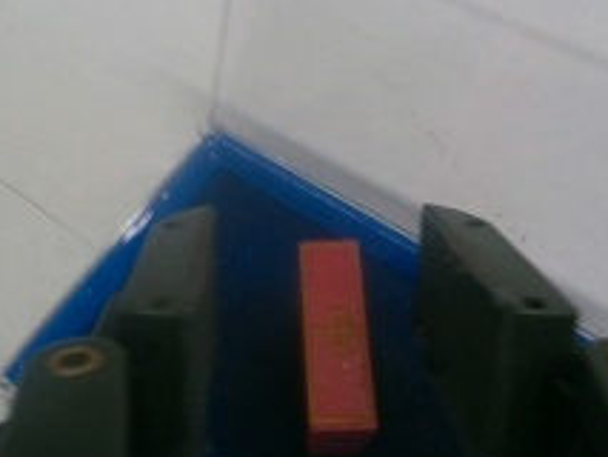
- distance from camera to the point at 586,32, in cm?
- Roughly 20.7 cm.
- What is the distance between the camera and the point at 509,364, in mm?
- Roughly 74 mm.
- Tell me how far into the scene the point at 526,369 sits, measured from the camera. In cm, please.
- 7.4 cm or so.
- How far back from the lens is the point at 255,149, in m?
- Maybe 0.166 m.
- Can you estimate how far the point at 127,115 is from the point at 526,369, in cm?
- ~15.3 cm
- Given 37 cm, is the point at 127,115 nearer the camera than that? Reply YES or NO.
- YES
